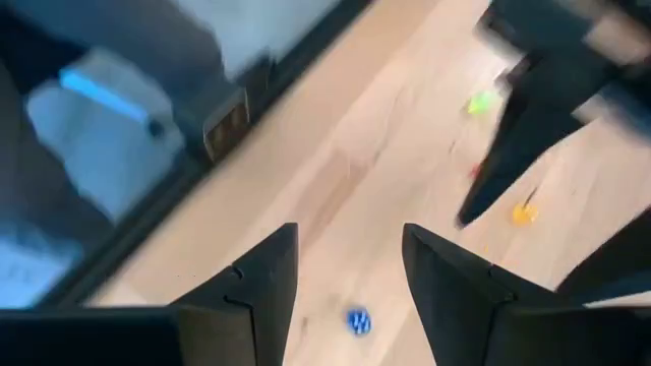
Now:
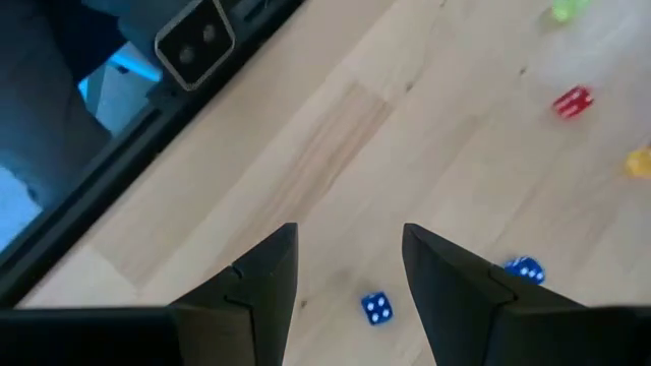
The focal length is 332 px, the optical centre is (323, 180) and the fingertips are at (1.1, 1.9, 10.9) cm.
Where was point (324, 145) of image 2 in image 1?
[316, 201]
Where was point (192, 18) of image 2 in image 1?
[229, 113]
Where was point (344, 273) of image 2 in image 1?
[335, 297]
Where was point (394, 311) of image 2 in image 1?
[373, 326]
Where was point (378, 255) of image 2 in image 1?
[361, 282]
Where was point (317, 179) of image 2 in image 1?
[312, 226]
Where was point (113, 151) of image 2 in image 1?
[140, 206]
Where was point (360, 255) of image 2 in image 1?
[347, 282]
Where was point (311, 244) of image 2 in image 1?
[310, 275]
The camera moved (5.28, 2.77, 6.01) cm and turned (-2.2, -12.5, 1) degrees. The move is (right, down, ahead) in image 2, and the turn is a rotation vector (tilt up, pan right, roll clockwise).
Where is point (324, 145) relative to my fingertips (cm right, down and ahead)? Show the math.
Same point in image 1: (316, 201)
Lens distortion: small
With the camera's turn undone = (316, 201) rotated by (2.2, 12.5, -1) degrees = (390, 188)
Disparity in x = 390 − 324 = 66 px
Pixels from centre = 390 − 323 = 67 px
Depth = (focal length × move right − pixels from centre × move ahead) ÷ disparity = (332 × 5.28 − 67 × 6.01) ÷ 66 = (1752.96 − 402.67) ÷ 66 = 1350.29 ÷ 66 = 20.5 cm
Right of the camera = (x − centre x) × depth ÷ focal length = (324 − 323) × 20.5 ÷ 332 = 0.1 cm
Down from the camera = (y − centre y) × depth ÷ focal length = (145 − 180) × 20.5 ÷ 332 = -2.2 cm
Offset = (right, down, depth) − fingertips = (0.1, -2.2, 20.5) − (1.1, 1.9, 10.9) = (-1.0, -4.1, 9.6) cm
Between the fingers? no
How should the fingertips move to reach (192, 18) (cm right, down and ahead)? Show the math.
Same point in image 1: (229, 113)
Lens distortion: small
With the camera's turn undone = (229, 113) rotated by (2.2, 12.5, -1) degrees = (302, 103)
Disparity in x = 302 − 192 = 110 px
Pixels from centre = 302 − 323 = -21 px
Depth = (focal length × move right − pixels from centre × move ahead) ÷ disparity = (332 × 5.28 − (-21) × 6.01) ÷ 110 = (1752.96 − (-126.21)) ÷ 110 = 1879.17 ÷ 110 = 17.1 cm
Right of the camera = (x − centre x) × depth ÷ focal length = (192 − 323) × 17.1 ÷ 332 = -6.7 cm
Down from the camera = (y − centre y) × depth ÷ focal length = (18 − 180) × 17.1 ÷ 332 = -8.3 cm
Offset = (right, down, depth) − fingertips = (-6.7, -8.3, 17.1) − (1.1, 1.9, 10.9) = (-7.8, -10.2, 6.2) cm
Between the fingers? no
